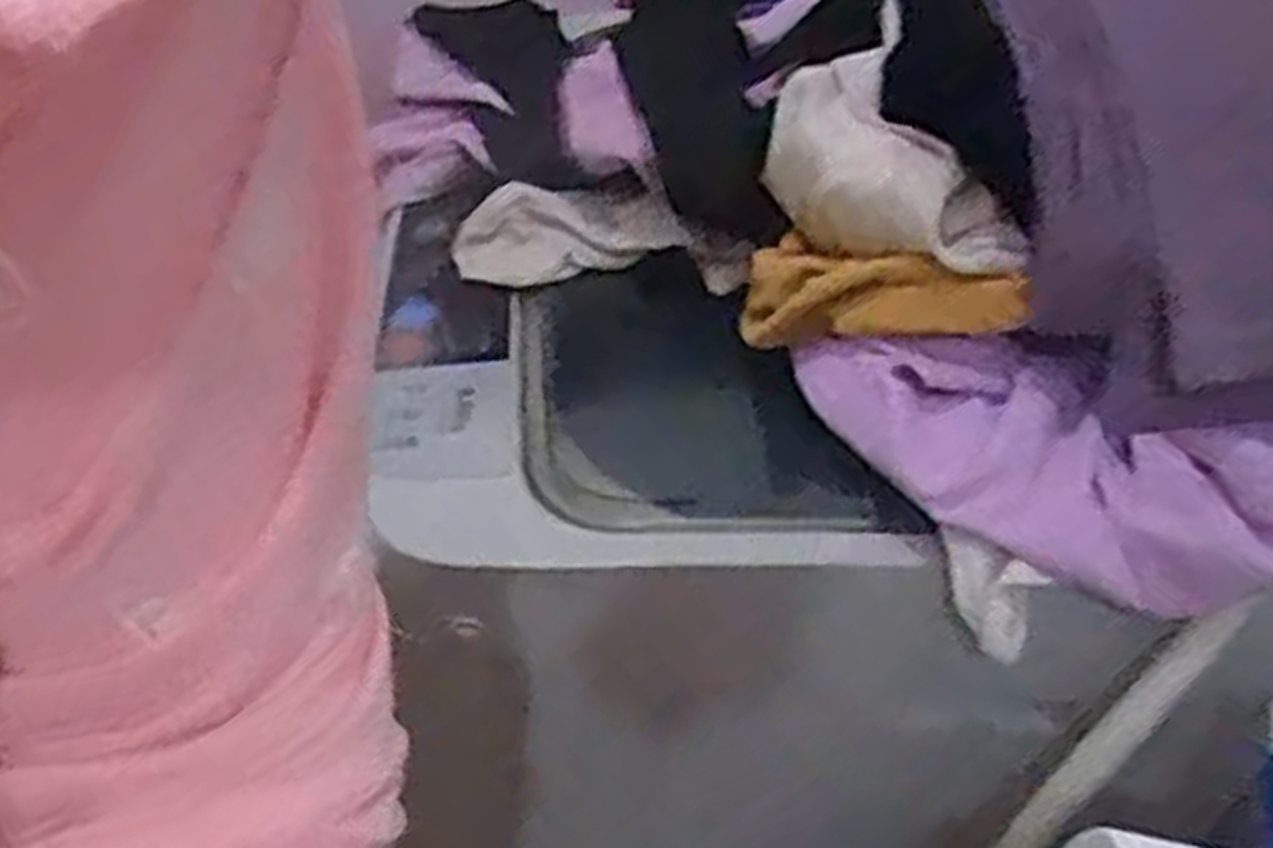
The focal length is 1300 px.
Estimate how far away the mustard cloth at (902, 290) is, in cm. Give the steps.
Edges: (744, 298), (1027, 279)
Physical size ≈ 12.2 cm
Size in the image = sqrt((1027 - 744)^2 + (298 - 279)^2) = 284 px
Depth = focal length * physical size / size in the image = 1300 * 12.2 / 284 = 55.8 cm
